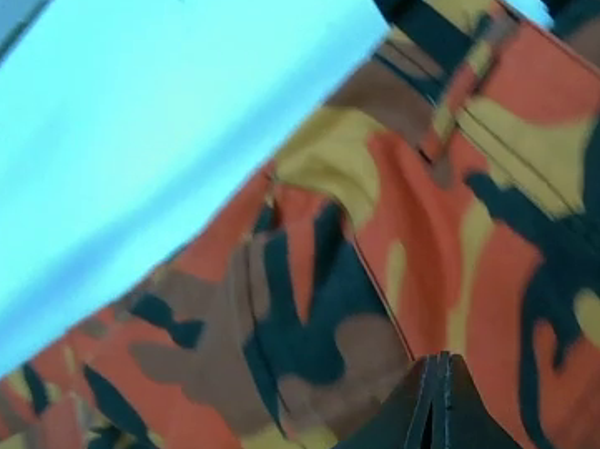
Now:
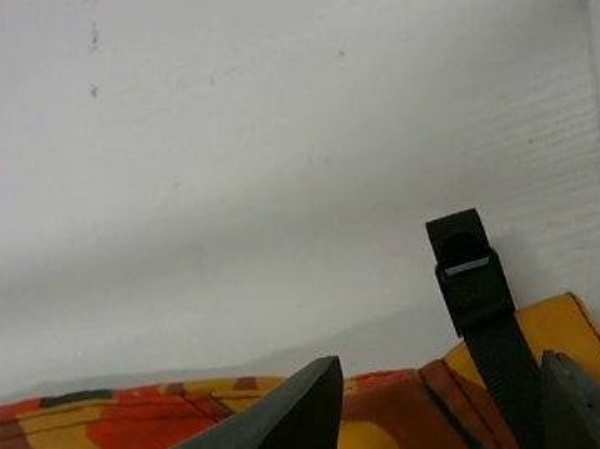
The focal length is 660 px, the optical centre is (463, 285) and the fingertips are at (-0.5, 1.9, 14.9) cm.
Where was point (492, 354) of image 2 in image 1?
[412, 22]
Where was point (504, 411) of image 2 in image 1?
[427, 50]
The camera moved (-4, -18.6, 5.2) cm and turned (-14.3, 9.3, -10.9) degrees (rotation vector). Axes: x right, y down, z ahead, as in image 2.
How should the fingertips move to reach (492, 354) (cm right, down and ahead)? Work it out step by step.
Match in image 1: (412, 22)
Lens distortion: small
With the camera's turn undone = (412, 22) rotated by (14.3, -9.3, 10.9) degrees = (364, -221)
Shift in y = -221 - 354 = -575 px
Pixels from centre = -221 - 285 = -506 px
Depth = (focal length · move down - pixels from centre · move ahead) / shift = (660 · (-18.6) - (-506) · 5.2) / (-575) = (-12276 - (-2631.2)) / (-575) = -9644.8 / (-575) = 16.8 cm
Right of the camera = (x - centre x) · depth / focal length = (492 - 463) · 16.8 / 660 = 0.7 cm
Down from the camera = (y - centre y) · depth / focal length = (354 - 285) · 16.8 / 660 = 1.8 cm
From the fingertips = (right, down, depth) - fingertips = (0.7, 1.8, 16.8) - (-0.5, 1.9, 14.9) = (1.2, -0.1, 1.9) cm
Between the fingers? maybe
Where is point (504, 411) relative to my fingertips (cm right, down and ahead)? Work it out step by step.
Match in image 1: (427, 50)
Lens distortion: small
With the camera's turn undone = (427, 50) rotated by (14.3, -9.3, 10.9) degrees = (375, -179)
Shift in y = -179 - 411 = -590 px
Pixels from centre = -179 - 285 = -464 px
Depth = (focal length · move down - pixels from centre · move ahead) / shift = (660 · (-18.6) - (-464) · 5.2) / (-590) = (-12276 - (-2412.8)) / (-590) = -9863.2 / (-590) = 16.7 cm
Right of the camera = (x - centre x) · depth / focal length = (504 - 463) · 16.7 / 660 = 1.0 cm
Down from the camera = (y - centre y) · depth / focal length = (411 - 285) · 16.7 / 660 = 3.2 cm
From the fingertips = (right, down, depth) - fingertips = (1.0, 3.2, 16.7) - (-0.5, 1.9, 14.9) = (1.5, 1.3, 1.8) cm
Between the fingers? no
